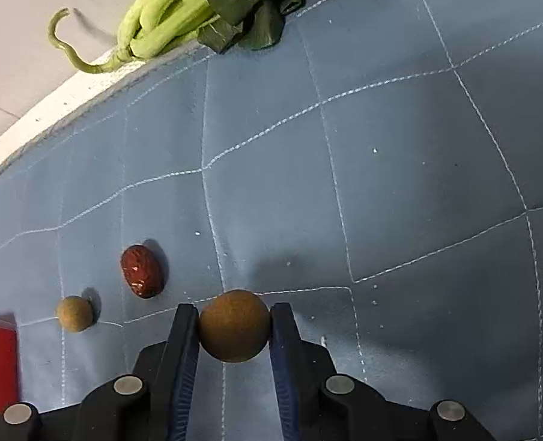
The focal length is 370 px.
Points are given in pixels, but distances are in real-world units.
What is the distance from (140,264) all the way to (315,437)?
0.131m

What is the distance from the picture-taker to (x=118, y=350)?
183 millimetres

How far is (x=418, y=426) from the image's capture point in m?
0.068

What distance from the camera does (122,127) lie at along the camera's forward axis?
227 mm

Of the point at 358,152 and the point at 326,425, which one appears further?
the point at 358,152

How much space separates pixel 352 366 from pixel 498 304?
5.7cm

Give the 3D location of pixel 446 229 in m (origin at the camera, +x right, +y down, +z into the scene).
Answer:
(0.063, 0.003, 0.121)

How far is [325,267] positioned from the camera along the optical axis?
14.2 cm

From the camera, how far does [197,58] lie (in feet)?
0.689

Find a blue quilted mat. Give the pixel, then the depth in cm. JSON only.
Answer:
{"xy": [461, 197], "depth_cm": 12.0}

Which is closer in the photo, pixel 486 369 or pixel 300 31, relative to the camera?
pixel 486 369

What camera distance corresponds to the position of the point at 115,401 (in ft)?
0.216

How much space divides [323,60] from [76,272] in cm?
19.4

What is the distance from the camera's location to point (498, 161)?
115mm

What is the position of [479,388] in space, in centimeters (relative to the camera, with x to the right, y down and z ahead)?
(7.3, 5.6, 10.2)

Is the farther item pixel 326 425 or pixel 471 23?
pixel 471 23

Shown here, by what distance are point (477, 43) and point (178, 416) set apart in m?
0.168

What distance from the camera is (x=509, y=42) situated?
11.7 centimetres
